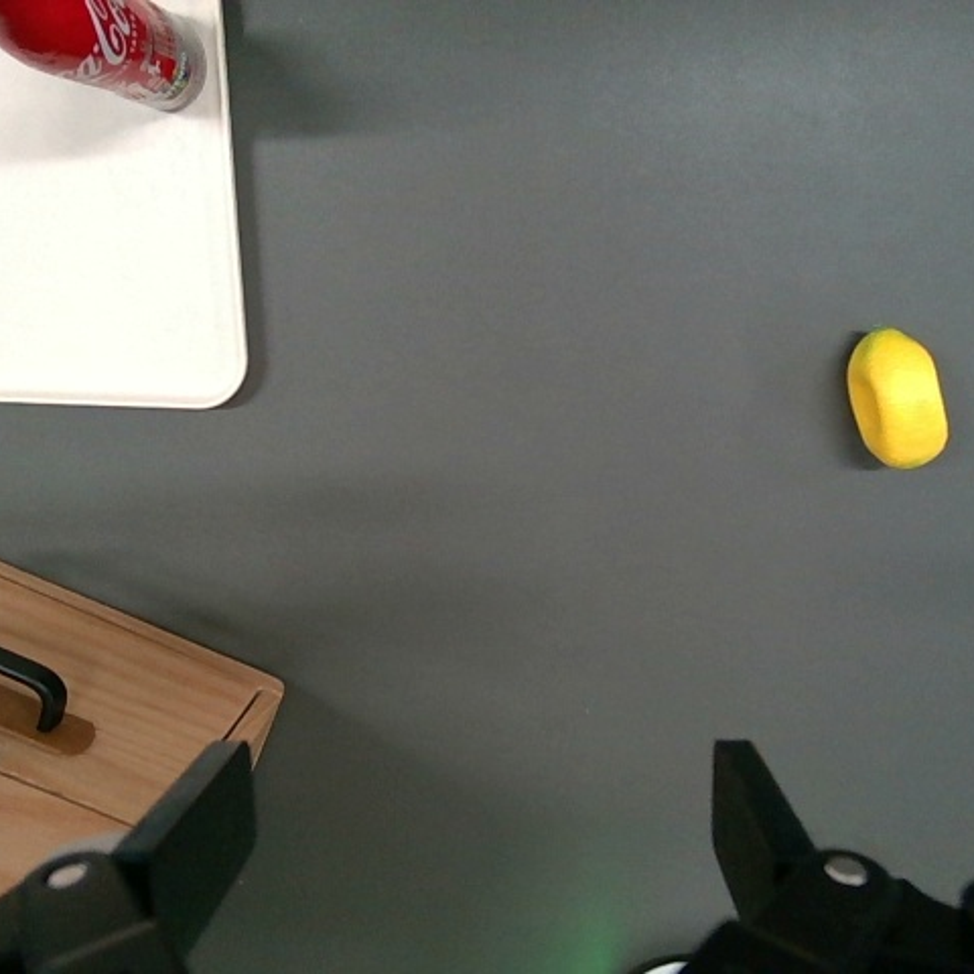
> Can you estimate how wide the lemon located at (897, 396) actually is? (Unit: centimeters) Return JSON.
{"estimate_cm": 5.1}
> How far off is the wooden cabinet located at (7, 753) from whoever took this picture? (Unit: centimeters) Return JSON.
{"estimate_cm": 40.9}
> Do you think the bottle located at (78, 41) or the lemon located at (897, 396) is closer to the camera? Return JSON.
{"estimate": "bottle"}
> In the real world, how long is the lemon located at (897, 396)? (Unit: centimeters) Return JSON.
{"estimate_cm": 8.3}
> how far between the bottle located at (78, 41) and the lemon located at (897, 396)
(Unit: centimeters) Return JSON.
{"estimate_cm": 44.7}
